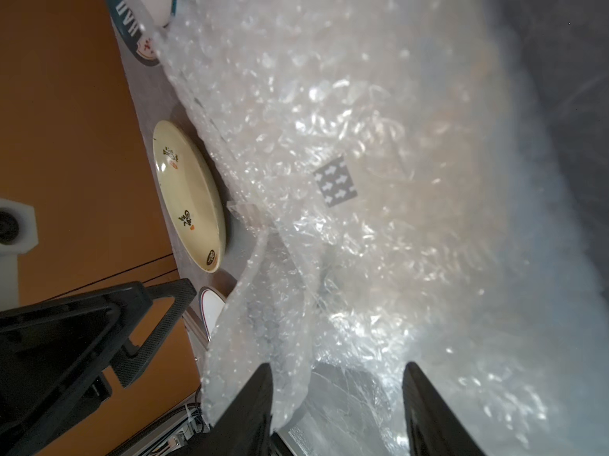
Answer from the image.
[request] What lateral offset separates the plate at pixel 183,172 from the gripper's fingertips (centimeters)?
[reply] 18 cm left
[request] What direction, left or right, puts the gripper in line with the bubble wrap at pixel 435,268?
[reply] right
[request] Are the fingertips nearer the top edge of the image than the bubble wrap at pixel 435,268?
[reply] no
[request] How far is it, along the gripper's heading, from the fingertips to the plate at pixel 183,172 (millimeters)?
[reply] 236 mm
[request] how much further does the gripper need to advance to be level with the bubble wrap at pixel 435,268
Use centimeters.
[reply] 4 cm
